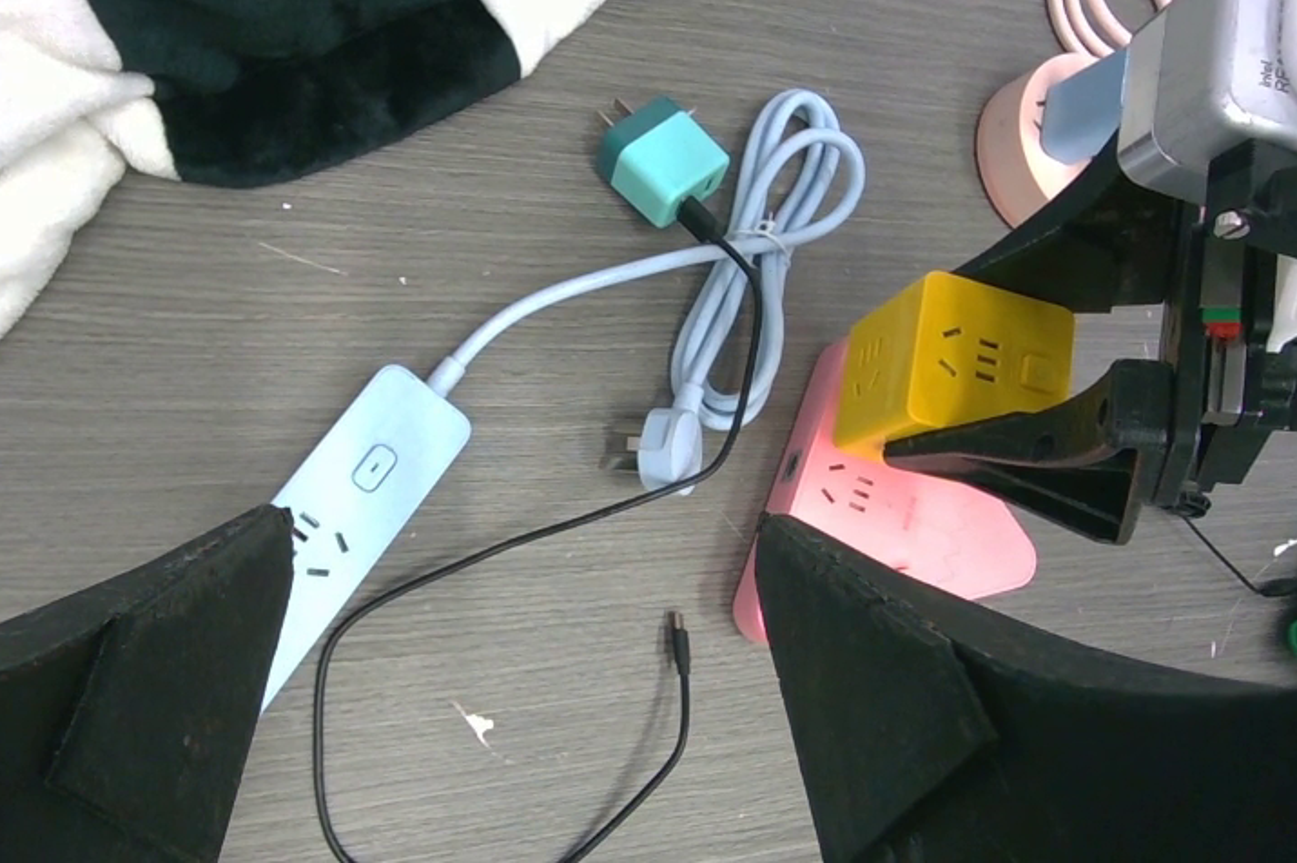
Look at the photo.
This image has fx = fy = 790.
Question: If the image were rotated 90 degrees clockwise, would the yellow cube at [960, 359] be below or above the teal adapter?
Answer: below

Question: Suppose I flip the picture like a mirror. Where does the teal adapter land relative to the yellow cube at [960, 359]: right or left?
Answer: right

